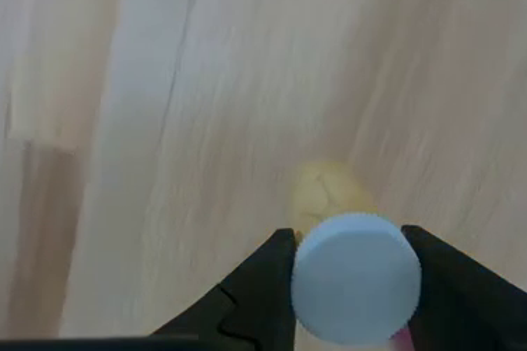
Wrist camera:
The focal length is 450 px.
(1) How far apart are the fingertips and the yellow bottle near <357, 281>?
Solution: approximately 2.2 centimeters
